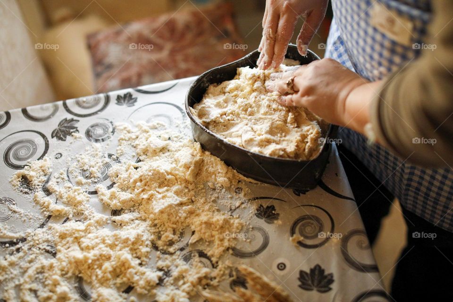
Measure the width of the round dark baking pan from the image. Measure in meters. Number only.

0.240

